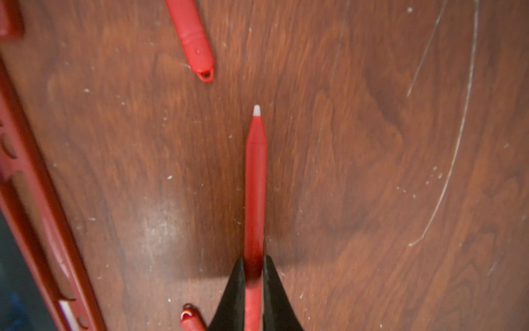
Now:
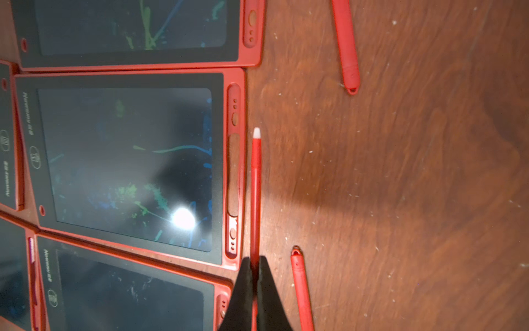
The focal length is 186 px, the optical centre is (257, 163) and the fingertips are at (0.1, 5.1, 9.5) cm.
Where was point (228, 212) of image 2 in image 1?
[61, 295]
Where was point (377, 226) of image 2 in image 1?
[278, 250]
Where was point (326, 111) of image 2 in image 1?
[177, 112]
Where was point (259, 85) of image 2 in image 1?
[37, 75]
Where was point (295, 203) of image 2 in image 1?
[167, 253]
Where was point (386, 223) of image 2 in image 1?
[287, 243]
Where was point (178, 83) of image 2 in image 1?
out of view
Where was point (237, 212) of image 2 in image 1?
[75, 292]
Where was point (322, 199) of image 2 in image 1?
[204, 237]
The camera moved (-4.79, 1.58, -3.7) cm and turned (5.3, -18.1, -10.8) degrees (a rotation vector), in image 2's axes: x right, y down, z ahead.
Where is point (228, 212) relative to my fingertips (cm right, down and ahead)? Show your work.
Match in image 1: (61, 295)
Lens distortion: small
Without the rotation = (61, 295) rotated by (-5.3, 18.1, 10.8) degrees = (133, 258)
Parallax in x = 133 - 228 = -95 px
Pixels from centre = 133 - 257 = -124 px
Depth = (focal length · move right - pixels from centre · move ahead) / parallax = (186 · (-4.79) - (-124) · (-3.7)) / (-95) = (-890.94 - 458.8) / (-95) = -1349.74 / (-95) = 14.2 cm
Right of the camera ≈ -2.2 cm
Down from the camera ≈ 3.5 cm
From the fingertips = (right, down, depth) - fingertips = (-2.2, 3.5, 14.2) - (0.1, 5.1, 9.5) = (-2.3, -1.6, 4.7) cm
Is that point where the fingertips would close? no
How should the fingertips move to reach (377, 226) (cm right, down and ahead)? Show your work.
Match in image 1: (278, 250)
Lens distortion: small
Without the rotation = (278, 250) rotated by (-5.3, 18.1, 10.8) degrees = (323, 289)
Parallax in y = 289 - 226 = 63 px
Pixels from centre = 289 - 163 = 126 px
Depth = (focal length · move down - pixels from centre · move ahead) / parallax = (186 · 1.58 - 126 · (-3.7)) / 63 = (293.88 - (-466.2)) / 63 = 760.08 / 63 = 12.1 cm
Right of the camera ≈ 7.9 cm
Down from the camera ≈ 3.8 cm
From the fingertips = (right, down, depth) - fingertips = (7.9, 3.8, 12.1) - (0.1, 5.1, 9.5) = (7.8, -1.3, 2.6) cm
Is that point where the fingertips would close? no
